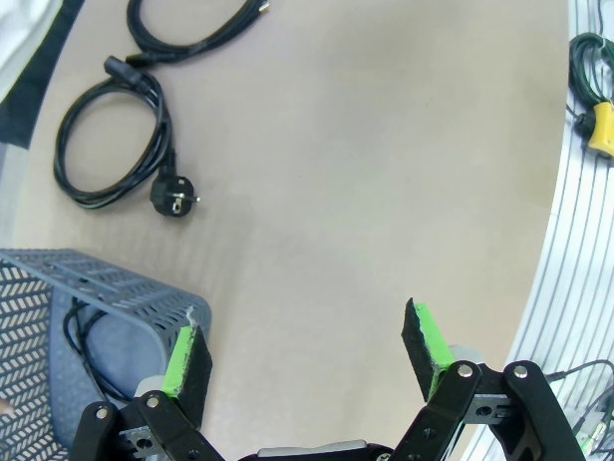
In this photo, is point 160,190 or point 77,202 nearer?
point 160,190

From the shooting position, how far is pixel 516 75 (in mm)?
311

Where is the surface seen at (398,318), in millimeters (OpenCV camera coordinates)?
(85, 83, 325)

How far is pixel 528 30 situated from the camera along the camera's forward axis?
12.10 inches

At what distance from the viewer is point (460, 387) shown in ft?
0.282

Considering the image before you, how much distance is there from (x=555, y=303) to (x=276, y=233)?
1.417ft

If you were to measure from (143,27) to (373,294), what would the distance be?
0.373m

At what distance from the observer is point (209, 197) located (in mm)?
335

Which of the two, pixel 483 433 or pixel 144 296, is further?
pixel 483 433

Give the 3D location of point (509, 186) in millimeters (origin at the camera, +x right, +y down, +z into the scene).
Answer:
(199, -44, 315)

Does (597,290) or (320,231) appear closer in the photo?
(320,231)

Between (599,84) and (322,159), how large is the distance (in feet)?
1.668

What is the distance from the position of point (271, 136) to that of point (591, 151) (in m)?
0.497

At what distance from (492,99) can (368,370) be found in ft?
0.972

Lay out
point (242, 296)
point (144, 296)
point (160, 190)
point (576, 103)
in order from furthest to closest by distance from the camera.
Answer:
1. point (576, 103)
2. point (242, 296)
3. point (160, 190)
4. point (144, 296)

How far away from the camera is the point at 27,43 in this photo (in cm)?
29.8

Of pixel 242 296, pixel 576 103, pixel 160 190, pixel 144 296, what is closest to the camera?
pixel 144 296

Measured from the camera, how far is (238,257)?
0.334 metres

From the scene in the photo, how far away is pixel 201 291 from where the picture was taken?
33.8 cm

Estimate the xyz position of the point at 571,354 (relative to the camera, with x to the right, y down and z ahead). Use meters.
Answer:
(0.425, 0.199, 0.446)

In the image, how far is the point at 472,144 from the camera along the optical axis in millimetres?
316

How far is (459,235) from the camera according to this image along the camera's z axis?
320 mm

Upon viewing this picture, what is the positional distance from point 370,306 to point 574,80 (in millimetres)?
486
